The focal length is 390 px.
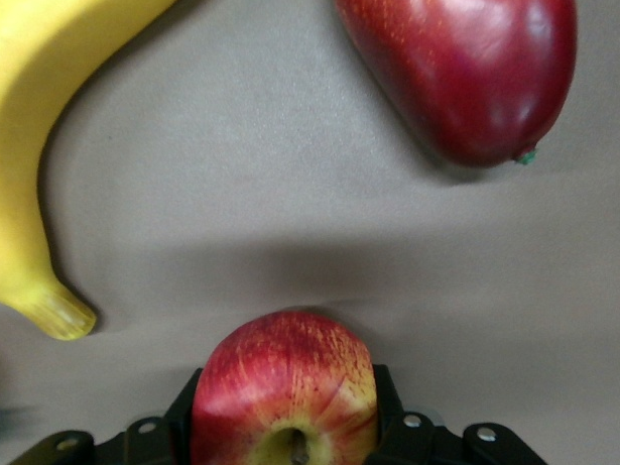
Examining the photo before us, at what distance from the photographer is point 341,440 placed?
4.75 inches

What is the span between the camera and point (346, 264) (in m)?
0.17

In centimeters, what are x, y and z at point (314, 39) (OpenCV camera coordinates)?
(0.2, -7.9, 16.1)

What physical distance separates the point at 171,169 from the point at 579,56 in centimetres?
17.6

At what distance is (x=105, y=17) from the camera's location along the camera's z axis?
0.14m

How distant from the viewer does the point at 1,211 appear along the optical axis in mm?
146

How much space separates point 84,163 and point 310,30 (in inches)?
4.38

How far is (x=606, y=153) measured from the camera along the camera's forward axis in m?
0.16

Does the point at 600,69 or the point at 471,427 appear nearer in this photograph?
the point at 471,427

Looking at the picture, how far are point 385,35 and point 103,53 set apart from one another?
4.32 inches

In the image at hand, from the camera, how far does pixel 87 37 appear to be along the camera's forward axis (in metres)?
0.14

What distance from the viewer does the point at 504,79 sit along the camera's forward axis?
0.376ft

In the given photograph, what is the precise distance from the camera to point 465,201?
0.546 feet

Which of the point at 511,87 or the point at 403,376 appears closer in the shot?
the point at 511,87

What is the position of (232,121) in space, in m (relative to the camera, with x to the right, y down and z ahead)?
(-0.033, -0.047, 0.165)

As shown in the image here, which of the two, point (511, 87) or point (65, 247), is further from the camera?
point (65, 247)

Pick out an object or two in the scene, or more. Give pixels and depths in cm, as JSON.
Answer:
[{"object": "small red-and-yellow apple", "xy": [284, 395], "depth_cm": 11.9}]

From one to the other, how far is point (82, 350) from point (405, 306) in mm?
149
